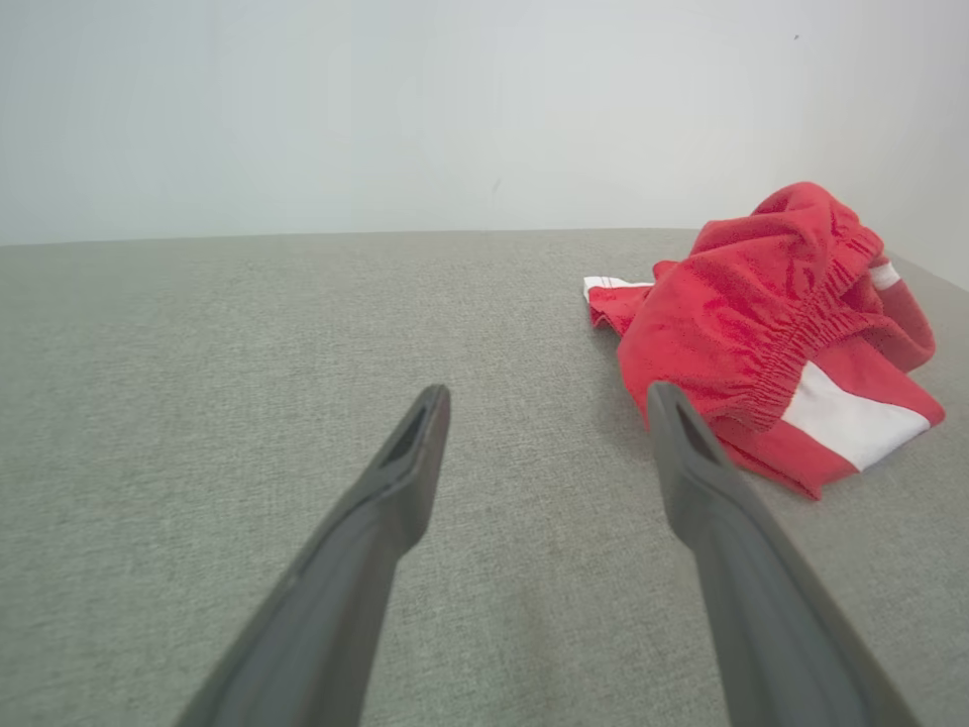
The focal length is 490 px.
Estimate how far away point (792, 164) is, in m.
0.73
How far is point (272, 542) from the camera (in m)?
0.18
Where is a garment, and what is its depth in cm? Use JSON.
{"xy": [778, 333], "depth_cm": 20.6}
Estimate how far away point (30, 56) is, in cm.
39.7
